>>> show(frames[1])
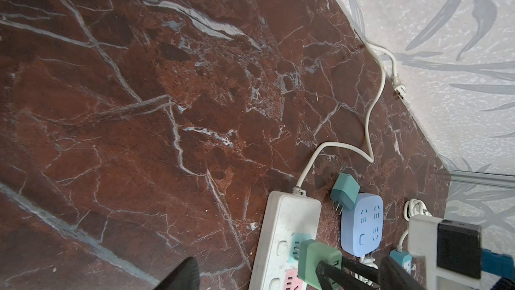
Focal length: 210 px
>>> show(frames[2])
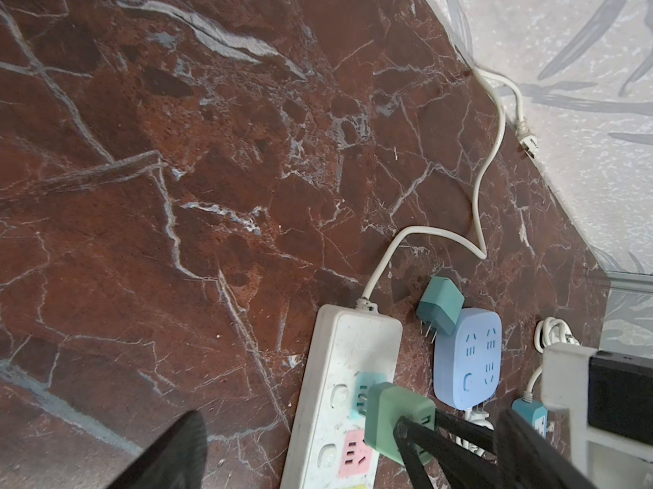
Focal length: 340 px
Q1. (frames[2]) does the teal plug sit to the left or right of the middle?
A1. right

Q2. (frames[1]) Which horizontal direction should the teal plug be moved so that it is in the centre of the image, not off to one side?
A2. left

